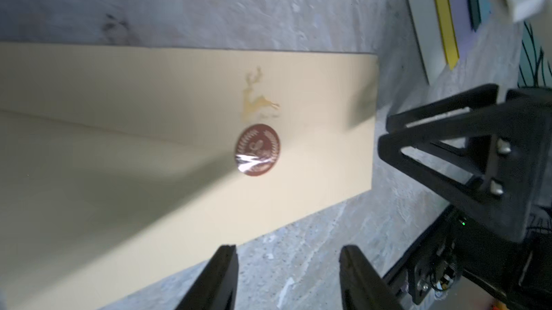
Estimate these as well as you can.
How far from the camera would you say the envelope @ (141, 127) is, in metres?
0.106 metres
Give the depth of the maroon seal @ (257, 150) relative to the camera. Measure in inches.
5.5 inches
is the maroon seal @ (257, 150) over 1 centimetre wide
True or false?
True
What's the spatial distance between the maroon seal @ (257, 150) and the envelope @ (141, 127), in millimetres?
61 millimetres
